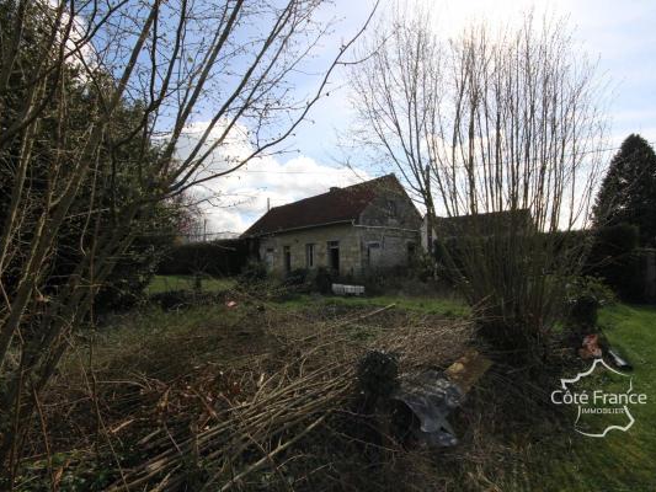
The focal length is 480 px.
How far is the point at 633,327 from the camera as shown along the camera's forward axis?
30.6 feet

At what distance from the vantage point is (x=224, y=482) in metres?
2.76

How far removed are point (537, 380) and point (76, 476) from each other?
15.5ft

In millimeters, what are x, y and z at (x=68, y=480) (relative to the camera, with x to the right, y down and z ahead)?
(-1403, 1268, 2633)

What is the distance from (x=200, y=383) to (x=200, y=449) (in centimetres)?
62

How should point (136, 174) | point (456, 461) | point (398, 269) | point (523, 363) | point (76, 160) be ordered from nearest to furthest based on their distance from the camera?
point (76, 160), point (136, 174), point (456, 461), point (523, 363), point (398, 269)

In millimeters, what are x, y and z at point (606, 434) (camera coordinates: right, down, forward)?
(2581, 1753, 4380)

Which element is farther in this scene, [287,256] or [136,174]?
[287,256]

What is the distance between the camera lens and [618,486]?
341cm

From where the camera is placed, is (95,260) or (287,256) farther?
(287,256)

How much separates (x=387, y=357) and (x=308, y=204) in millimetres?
23363

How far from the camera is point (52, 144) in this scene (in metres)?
2.63

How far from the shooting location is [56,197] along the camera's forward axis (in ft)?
9.46

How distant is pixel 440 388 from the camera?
13.2ft

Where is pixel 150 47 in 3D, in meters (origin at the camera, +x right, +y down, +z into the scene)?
(-0.93, -1.05, 2.55)

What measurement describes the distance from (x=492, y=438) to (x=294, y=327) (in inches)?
82.6

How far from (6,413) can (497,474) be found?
318 cm

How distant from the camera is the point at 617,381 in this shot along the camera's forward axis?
586 cm

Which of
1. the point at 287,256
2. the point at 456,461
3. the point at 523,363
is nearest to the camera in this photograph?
the point at 456,461

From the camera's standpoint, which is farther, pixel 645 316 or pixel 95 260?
pixel 645 316

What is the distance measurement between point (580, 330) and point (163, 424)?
6199 mm

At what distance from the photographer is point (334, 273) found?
20.4 meters

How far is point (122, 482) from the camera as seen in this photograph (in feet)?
8.73
